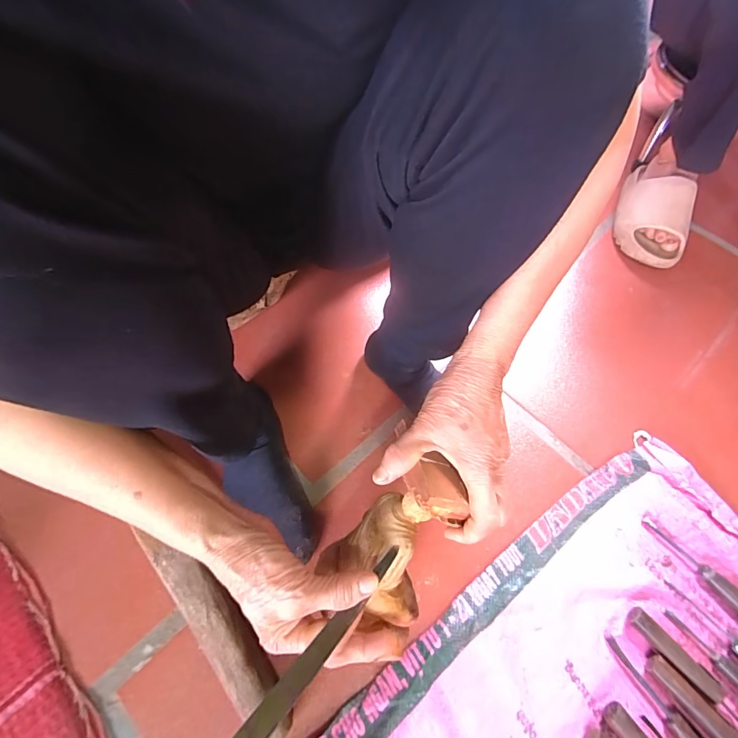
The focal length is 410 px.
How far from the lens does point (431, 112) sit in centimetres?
19.4

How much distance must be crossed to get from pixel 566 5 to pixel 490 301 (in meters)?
0.18

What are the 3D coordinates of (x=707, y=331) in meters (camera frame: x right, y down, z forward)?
(0.507, -0.057, 0.567)

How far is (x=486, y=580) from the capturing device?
1.387 ft

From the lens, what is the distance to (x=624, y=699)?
370 mm

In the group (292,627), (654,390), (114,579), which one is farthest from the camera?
(654,390)

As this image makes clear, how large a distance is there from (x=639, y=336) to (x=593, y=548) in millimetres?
320

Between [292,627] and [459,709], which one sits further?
[459,709]

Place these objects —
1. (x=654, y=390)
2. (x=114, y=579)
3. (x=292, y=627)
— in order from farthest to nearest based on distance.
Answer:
(x=654, y=390)
(x=114, y=579)
(x=292, y=627)

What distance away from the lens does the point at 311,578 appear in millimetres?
293

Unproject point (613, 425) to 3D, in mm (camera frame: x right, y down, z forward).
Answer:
(322, 73, 509)

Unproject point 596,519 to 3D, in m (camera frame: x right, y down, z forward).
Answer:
(0.267, 0.174, 0.453)

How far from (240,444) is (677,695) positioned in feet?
1.55

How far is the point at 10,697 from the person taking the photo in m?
0.39

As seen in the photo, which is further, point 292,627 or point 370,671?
point 370,671

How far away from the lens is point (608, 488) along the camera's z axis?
1.536 ft

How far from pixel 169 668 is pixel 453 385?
385mm

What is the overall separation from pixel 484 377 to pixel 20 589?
49.9 cm

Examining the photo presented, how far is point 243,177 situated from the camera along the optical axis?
290 millimetres

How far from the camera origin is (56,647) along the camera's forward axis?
0.41 meters

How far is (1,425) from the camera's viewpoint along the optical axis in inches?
10.34

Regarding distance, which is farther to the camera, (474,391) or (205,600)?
(205,600)

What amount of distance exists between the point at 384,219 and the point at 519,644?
0.42m
